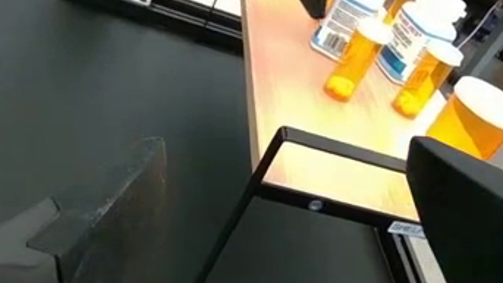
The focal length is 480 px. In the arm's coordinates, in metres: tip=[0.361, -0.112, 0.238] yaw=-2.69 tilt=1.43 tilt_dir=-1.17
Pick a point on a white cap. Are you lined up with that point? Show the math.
White cap: at (483, 98)
Going straight down, the gripper lands: below the image
Offset right in the image ~ 0.162 m
Offset up in the image ~ 0.163 m
Image right, in the arm's axes = (cos(yaw), sin(yaw)) = (cos(-2.69), sin(-2.69)) = (-0.900, -0.436)
Image up, in the arm's axes = (-sin(yaw), cos(yaw)) = (0.436, -0.900)
Move = offset right * image right + offset up * image up = 0.162 * (-0.900, -0.436) + 0.163 * (0.436, -0.900) = (-0.075, -0.217) m
Goal = tip + move = (0.361, -0.112) + (-0.075, -0.217) = (0.286, -0.329) m
Distance to move = sqrt((-0.075)**2 + (-0.217)**2) = 0.230 m
Lined up (within 0.02 m)? 0.230 >= 0.02, so no
